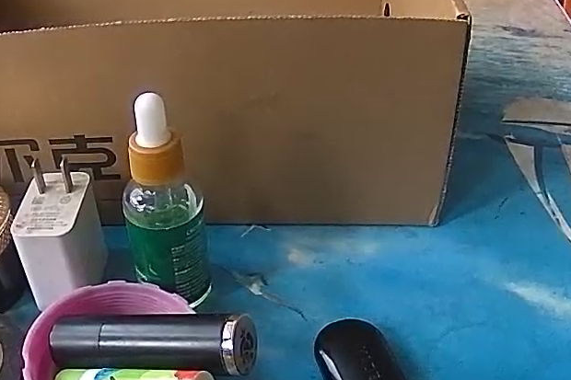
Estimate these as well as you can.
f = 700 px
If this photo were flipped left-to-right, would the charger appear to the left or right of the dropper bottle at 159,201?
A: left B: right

B

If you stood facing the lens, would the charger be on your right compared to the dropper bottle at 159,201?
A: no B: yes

B

